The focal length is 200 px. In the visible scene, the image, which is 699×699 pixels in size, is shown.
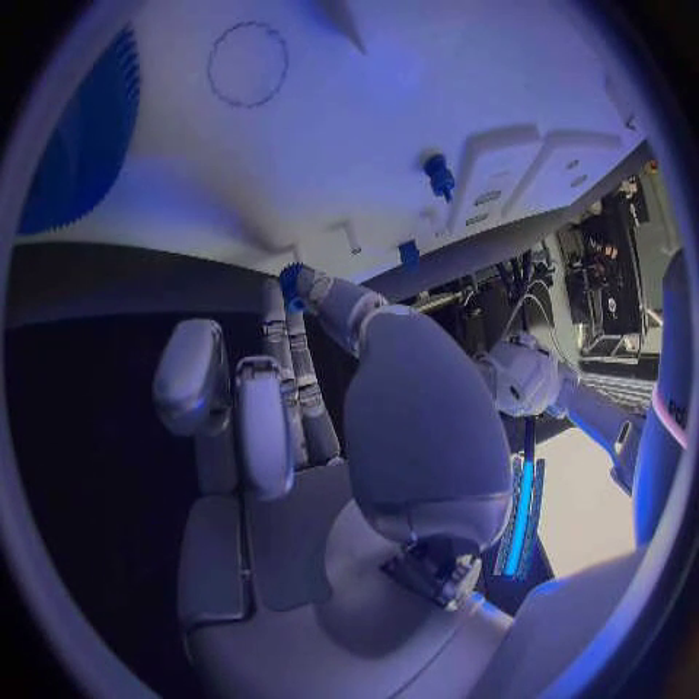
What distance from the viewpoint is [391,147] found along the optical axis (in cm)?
7.4

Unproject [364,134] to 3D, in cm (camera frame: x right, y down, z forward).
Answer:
(0.9, -7.4, 6.5)

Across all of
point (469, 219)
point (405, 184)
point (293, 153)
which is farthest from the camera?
point (469, 219)

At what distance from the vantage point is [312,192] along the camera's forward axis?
0.299 ft

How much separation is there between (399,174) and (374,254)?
0.101 metres

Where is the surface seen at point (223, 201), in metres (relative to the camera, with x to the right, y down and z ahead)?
(-0.056, -0.056, 0.072)

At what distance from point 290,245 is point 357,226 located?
0.166 ft

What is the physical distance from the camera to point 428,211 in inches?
5.51

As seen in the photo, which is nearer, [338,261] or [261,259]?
[261,259]

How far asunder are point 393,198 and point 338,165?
0.053 m

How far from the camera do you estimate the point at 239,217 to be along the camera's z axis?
8.7cm

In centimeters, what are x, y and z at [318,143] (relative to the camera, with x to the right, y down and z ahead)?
(-1.0, -6.8, 6.4)

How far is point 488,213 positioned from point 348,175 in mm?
157

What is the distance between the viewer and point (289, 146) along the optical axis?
61 mm

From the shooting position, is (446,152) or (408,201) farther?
(408,201)

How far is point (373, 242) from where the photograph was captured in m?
0.170

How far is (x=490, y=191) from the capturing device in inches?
4.32

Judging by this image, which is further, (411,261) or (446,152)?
(411,261)

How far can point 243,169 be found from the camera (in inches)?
2.46

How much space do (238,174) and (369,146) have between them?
59 millimetres

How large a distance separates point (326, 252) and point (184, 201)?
0.379 feet

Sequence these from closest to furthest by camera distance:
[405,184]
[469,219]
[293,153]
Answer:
[293,153] < [405,184] < [469,219]

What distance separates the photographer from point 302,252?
146 millimetres
